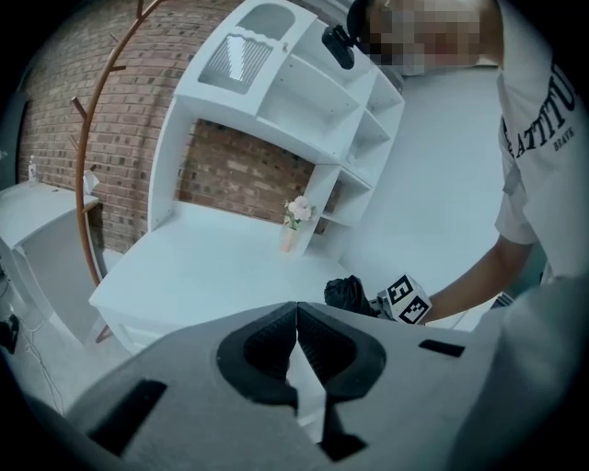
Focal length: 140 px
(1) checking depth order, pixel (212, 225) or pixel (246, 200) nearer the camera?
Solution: pixel (212, 225)
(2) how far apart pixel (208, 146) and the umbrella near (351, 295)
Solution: 86.7 cm
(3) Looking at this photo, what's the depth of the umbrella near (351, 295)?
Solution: 25.0 cm
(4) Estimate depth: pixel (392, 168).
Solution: 88.1 cm
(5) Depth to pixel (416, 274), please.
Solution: 65.3 cm
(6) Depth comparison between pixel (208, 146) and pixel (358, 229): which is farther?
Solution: pixel (358, 229)
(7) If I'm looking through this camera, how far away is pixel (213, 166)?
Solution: 63.6 cm
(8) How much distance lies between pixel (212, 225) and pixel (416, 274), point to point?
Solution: 119.0 cm
